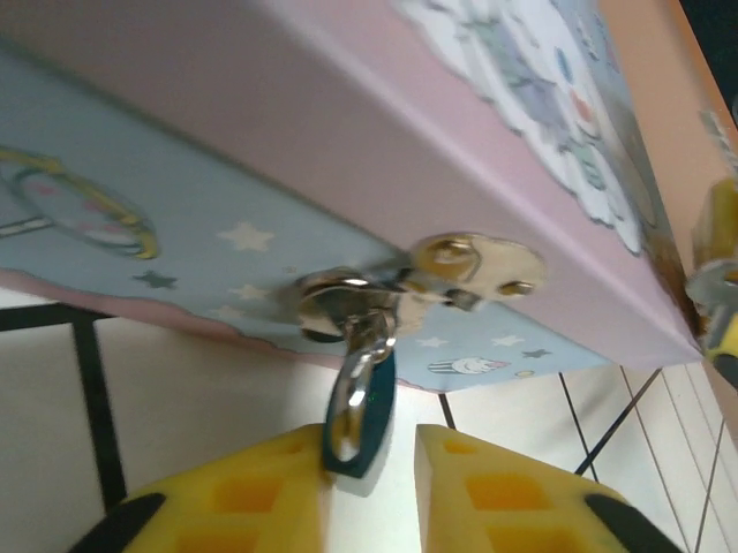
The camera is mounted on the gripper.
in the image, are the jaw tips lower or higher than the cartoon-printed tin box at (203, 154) Lower.
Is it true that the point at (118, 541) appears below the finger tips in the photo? Yes.
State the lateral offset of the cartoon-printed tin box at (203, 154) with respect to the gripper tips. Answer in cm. 1.7 centimeters left.
